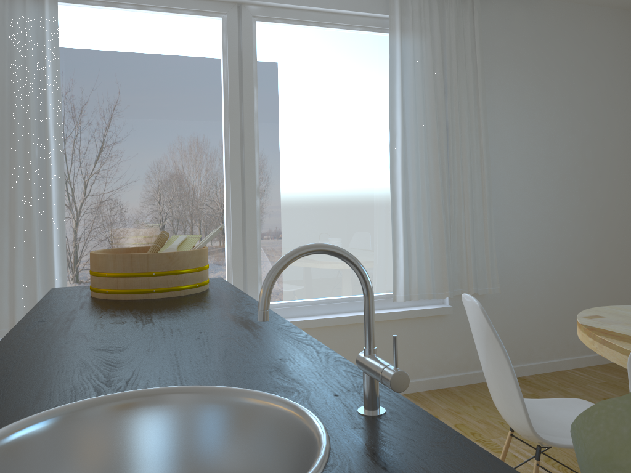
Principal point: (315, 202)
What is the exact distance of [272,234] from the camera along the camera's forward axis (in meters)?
3.36

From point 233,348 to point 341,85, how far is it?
2.74 meters

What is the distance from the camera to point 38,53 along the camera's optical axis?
285cm

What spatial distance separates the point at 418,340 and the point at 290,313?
2.90 ft

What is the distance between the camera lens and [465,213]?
3623 millimetres

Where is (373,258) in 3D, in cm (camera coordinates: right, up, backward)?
(38, -37, -358)

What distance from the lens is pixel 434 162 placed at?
3533 mm

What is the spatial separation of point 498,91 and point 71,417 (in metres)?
3.65

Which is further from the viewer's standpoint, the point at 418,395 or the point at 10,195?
the point at 418,395

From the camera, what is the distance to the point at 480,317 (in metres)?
1.77

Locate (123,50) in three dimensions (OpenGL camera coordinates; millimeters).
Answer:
(-1090, 863, -3097)

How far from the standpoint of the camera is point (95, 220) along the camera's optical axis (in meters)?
3.03

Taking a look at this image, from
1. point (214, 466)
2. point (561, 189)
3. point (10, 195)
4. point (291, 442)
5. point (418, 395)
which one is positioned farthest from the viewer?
point (561, 189)

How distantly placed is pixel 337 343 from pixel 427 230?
916 millimetres

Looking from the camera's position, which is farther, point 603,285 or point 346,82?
point 603,285

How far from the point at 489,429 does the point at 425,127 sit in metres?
1.83

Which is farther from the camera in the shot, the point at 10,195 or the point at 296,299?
the point at 296,299

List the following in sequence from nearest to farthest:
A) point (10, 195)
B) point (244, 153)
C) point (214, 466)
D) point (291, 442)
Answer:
point (291, 442) → point (214, 466) → point (10, 195) → point (244, 153)

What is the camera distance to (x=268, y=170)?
11.0 feet

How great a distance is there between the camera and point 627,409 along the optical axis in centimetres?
18

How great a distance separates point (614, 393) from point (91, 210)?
3.36 metres

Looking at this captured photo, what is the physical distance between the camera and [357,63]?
11.7 ft

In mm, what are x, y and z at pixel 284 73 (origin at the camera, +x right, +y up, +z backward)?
(-191, 804, -3409)
